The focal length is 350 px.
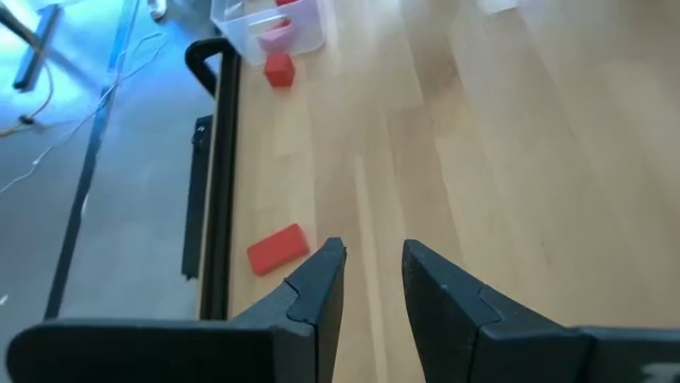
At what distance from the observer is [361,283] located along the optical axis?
33.7 cm

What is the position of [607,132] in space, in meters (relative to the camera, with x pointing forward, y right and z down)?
(0.345, 0.267, -0.064)

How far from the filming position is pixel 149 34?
82.84 inches

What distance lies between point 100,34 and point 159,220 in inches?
64.65

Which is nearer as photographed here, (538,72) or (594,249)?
(594,249)

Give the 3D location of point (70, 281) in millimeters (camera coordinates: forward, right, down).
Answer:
(1431, -1147, 359)

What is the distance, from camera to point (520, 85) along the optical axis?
1.281 ft

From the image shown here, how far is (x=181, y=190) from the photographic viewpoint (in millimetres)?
1504

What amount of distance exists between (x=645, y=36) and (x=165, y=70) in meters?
2.102

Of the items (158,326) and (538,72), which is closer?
(158,326)

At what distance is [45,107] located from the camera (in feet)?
6.654

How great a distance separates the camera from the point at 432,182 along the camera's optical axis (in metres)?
0.365

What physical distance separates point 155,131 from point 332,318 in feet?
6.296

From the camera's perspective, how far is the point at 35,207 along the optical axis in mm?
1674

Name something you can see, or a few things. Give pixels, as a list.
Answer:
- clear bin (267, 27)

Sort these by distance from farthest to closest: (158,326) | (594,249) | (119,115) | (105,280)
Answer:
(119,115) > (105,280) > (594,249) > (158,326)

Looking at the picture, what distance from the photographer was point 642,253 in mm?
294

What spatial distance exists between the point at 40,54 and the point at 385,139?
296.4cm
